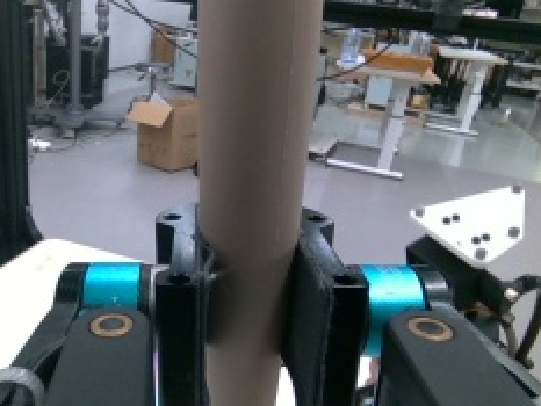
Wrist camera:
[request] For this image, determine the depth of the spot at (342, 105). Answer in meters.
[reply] 5.213
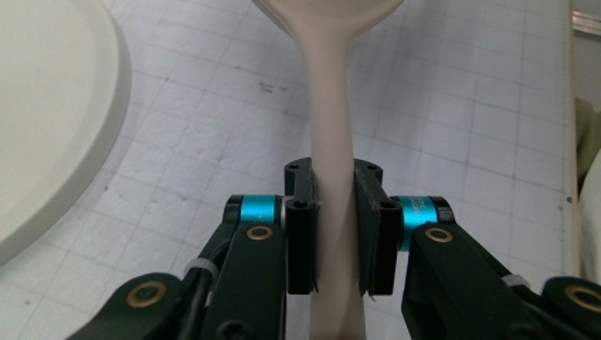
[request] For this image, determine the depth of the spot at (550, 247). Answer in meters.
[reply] 0.141
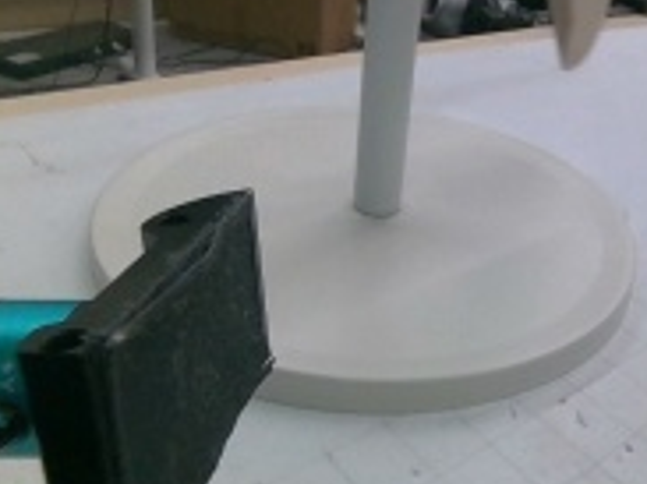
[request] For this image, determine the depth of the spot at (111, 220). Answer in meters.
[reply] 0.299
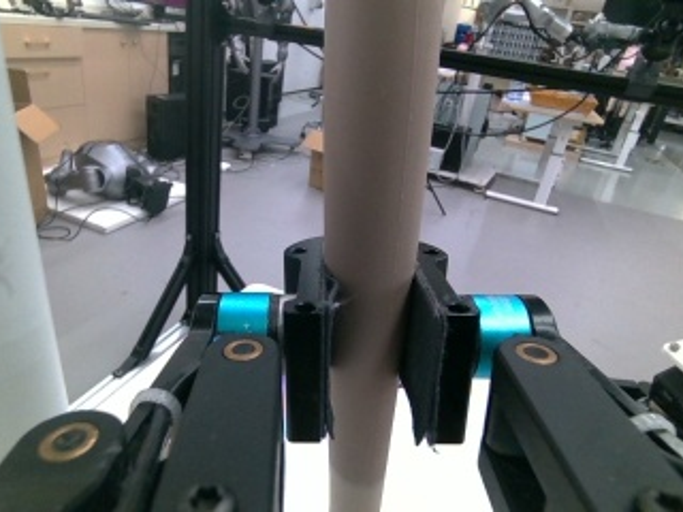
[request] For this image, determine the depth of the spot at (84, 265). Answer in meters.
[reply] 1.836
